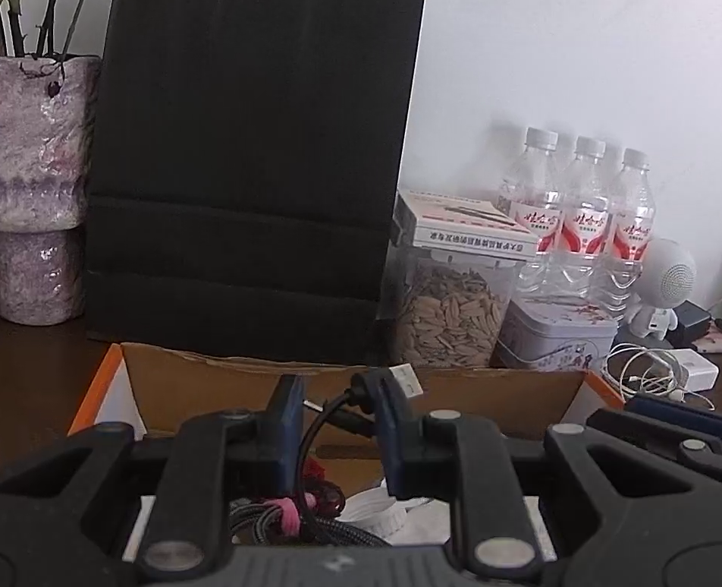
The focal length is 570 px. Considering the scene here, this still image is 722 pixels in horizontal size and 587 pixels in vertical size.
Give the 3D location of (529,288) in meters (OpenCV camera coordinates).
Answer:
(0.177, -0.004, 0.578)

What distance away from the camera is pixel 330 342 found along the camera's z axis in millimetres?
497

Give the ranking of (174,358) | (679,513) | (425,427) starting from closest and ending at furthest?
(679,513) < (425,427) < (174,358)

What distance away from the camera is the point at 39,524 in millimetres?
61

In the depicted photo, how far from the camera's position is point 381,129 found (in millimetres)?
433

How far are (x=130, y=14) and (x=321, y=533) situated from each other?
0.395 m

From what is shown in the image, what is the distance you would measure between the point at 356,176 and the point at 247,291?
5.21 inches

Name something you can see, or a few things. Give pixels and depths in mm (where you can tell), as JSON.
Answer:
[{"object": "black paper bag", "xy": [254, 161], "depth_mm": 438}, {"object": "black USB cable", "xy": [356, 396]}, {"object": "cardboard box", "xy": [497, 396], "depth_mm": 385}, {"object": "pink tie", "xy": [296, 519]}]

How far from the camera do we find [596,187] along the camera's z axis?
0.576 metres

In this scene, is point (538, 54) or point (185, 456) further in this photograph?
point (538, 54)

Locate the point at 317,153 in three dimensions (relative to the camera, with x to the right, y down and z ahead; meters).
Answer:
(-0.034, -0.111, 0.439)

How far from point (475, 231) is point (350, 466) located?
0.192 m

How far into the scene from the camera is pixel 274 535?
0.255 m

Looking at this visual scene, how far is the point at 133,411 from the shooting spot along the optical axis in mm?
336

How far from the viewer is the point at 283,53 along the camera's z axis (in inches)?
16.27

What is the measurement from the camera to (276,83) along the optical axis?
420 mm

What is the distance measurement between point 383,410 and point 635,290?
1.960ft

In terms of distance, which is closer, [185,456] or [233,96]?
[185,456]
